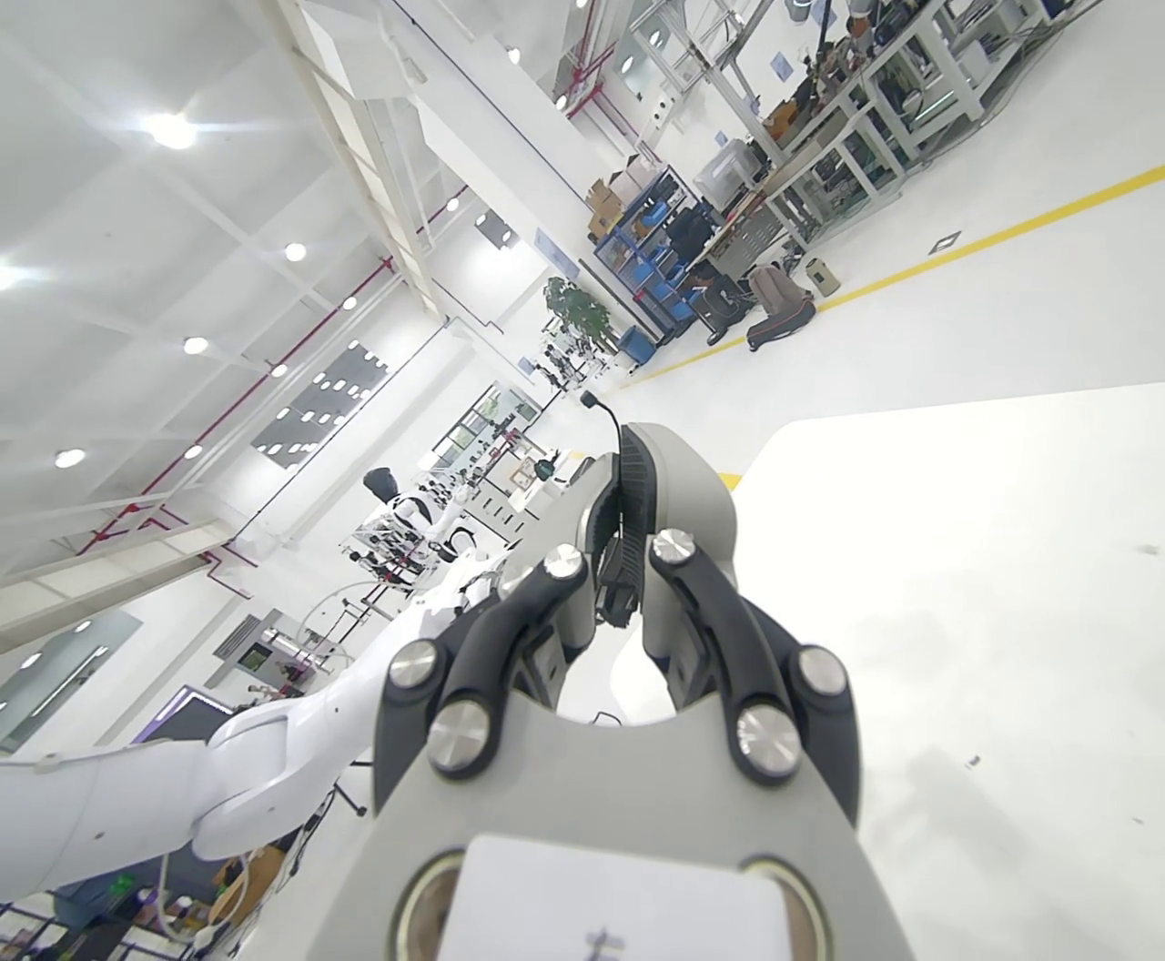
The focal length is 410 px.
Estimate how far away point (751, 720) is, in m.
0.061
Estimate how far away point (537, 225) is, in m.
5.037
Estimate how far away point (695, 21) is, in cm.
379.1
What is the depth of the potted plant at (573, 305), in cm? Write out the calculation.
Physical span: about 119.6 cm
Endpoints: (546, 285), (614, 336)
Span in pixels = sqrt((614 - 546)^2 + (336 - 285)^2) = 85 px
Distance from the camera = focal length * physical span / span in pixels = 410 * 119.6 / 85 = 576.9 cm
